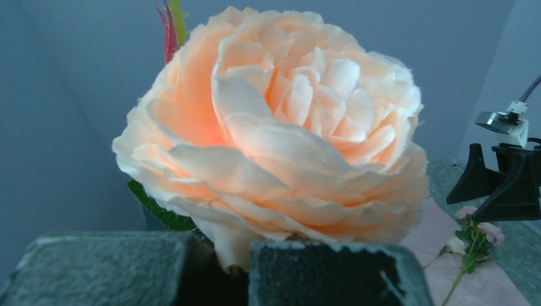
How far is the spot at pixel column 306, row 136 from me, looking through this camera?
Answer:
6.9 centimetres.
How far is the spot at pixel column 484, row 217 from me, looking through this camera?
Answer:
42.3 centimetres.
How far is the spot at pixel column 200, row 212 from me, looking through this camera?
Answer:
7.0 centimetres.
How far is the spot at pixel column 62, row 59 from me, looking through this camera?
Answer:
60.6 centimetres.
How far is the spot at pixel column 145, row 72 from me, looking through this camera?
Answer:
66.6 centimetres.
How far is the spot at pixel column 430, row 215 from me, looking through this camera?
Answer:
87.0 centimetres.
